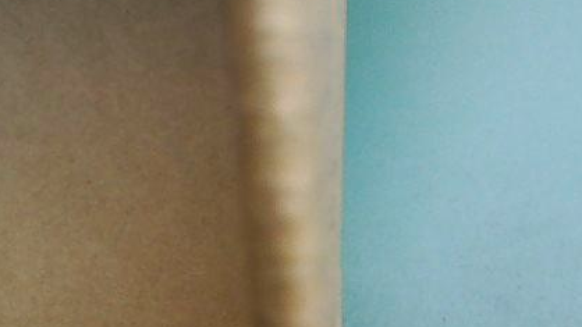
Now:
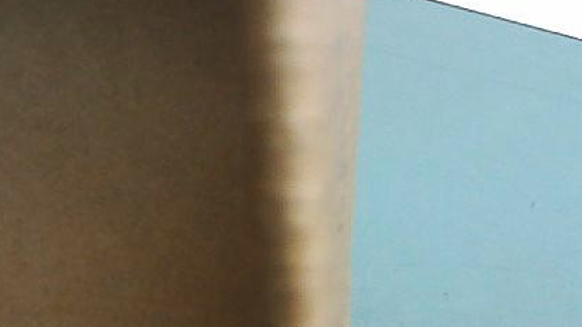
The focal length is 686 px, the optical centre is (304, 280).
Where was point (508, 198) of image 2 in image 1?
out of view
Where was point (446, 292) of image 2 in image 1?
out of view
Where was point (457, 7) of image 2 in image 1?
out of view
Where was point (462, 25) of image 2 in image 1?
out of view
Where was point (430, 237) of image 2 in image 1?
out of view
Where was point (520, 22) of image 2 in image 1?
out of view
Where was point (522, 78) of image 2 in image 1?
out of view
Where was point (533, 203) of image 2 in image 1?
out of view
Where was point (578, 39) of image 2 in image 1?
out of view
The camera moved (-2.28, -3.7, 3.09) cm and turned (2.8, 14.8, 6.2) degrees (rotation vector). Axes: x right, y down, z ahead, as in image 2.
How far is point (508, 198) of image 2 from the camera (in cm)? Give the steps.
Match in image 1: out of view, so can't triangulate
Estimated depth ≈ 43.6 cm
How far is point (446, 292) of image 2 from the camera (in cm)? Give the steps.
Match in image 1: out of view, so can't triangulate
Estimated depth ≈ 41.0 cm
